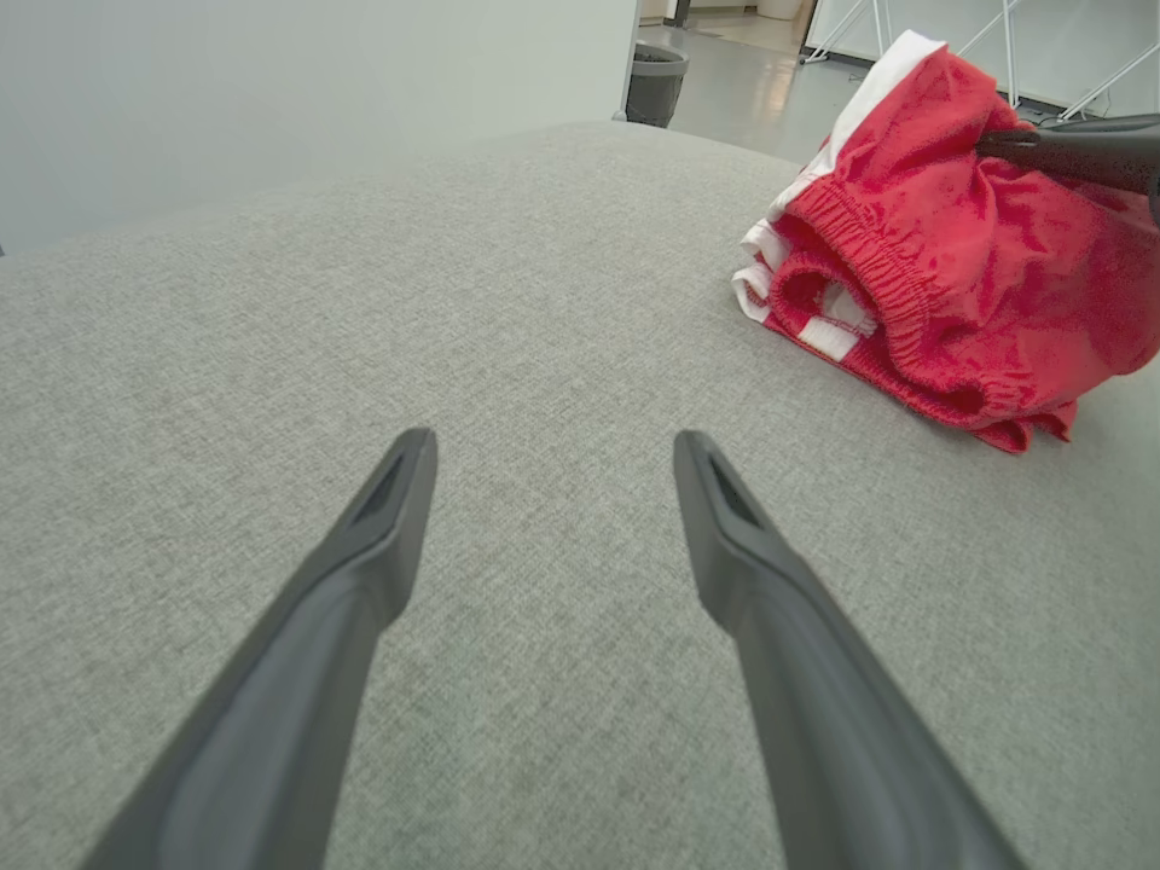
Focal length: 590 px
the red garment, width 5.5 in
